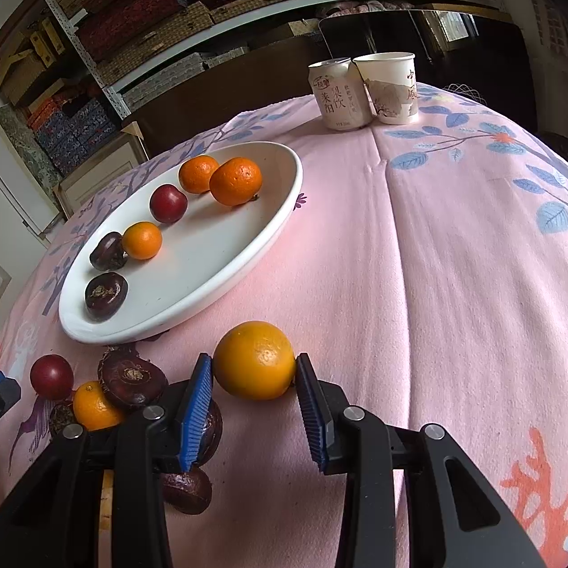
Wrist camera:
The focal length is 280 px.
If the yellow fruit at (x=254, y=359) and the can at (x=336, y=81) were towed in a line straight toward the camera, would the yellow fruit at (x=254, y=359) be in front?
Yes
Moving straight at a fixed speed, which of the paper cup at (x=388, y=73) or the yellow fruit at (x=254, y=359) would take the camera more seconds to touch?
The paper cup
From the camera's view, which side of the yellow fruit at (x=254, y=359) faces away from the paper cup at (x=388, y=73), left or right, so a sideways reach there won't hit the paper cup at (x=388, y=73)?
Left
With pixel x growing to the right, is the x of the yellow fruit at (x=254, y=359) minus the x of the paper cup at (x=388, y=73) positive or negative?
Negative
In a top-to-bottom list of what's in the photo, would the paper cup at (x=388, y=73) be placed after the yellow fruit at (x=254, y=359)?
No
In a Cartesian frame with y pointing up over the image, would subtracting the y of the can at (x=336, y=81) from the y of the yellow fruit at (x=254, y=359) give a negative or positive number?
Negative
